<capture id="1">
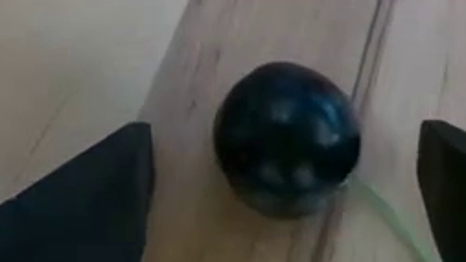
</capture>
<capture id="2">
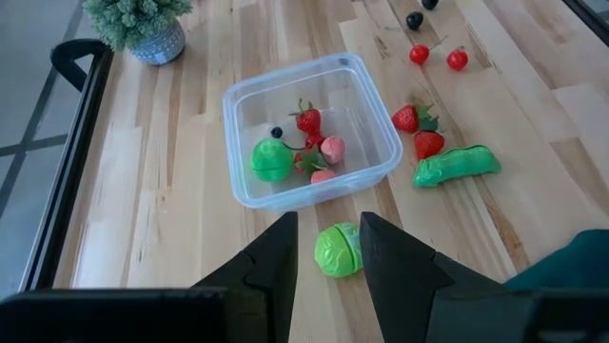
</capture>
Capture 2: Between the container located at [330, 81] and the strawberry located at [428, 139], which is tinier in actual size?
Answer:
the strawberry
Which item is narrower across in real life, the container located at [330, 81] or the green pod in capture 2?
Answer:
the green pod
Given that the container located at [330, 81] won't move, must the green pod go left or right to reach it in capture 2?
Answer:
left
